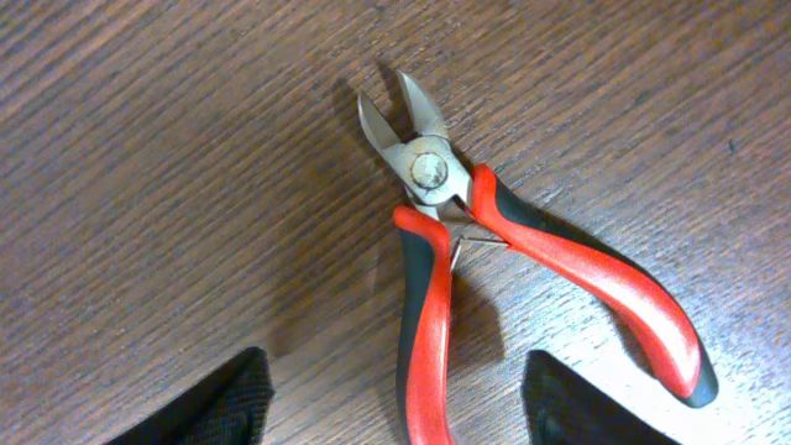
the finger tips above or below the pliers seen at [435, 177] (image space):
Below.
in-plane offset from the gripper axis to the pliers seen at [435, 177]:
Right 1.0cm; up 4.3cm.
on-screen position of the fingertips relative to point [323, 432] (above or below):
Above.
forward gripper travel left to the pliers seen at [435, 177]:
1.3cm.
